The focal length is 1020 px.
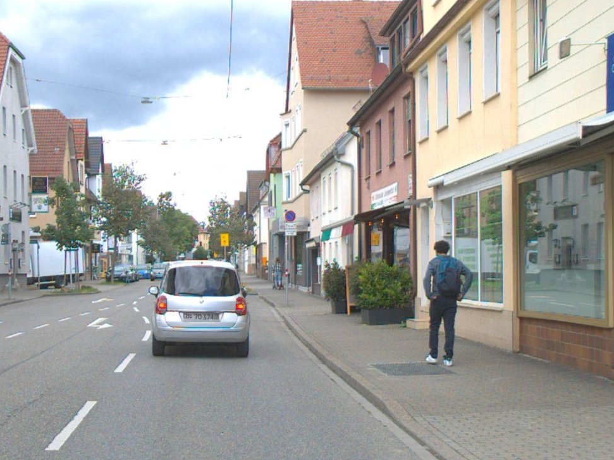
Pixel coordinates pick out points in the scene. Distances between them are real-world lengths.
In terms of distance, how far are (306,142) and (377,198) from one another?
931 inches

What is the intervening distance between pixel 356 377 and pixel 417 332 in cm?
781

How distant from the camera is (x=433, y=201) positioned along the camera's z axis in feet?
71.6

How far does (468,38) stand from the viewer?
1933 cm

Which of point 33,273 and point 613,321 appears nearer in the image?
point 613,321

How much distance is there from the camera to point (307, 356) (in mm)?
17759

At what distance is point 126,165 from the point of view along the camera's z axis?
78543 mm

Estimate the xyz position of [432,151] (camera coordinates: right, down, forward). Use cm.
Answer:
(264, -157, 2183)

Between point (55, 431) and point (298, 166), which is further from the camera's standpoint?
point (298, 166)

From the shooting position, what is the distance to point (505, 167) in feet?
47.7

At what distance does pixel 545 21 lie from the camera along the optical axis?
15.6m

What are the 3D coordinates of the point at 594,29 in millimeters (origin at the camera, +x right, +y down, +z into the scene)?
(3614, -2412, 13264)

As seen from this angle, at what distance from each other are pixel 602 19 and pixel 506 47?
3.62 m

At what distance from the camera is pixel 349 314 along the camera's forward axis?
29.1 meters

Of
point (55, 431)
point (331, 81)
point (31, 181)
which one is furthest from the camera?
point (31, 181)

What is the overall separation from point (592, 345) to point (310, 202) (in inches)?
1419

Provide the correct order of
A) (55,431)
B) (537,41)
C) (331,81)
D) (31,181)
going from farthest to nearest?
(31,181) → (331,81) → (537,41) → (55,431)

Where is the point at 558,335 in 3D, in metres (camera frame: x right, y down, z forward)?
(3.50, 1.41, 14.50)

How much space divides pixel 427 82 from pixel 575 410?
44.3 feet

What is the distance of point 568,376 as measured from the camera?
42.0 ft

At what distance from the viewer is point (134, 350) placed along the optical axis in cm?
1812

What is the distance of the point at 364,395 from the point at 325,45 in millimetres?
44216

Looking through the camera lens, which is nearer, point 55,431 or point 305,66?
point 55,431
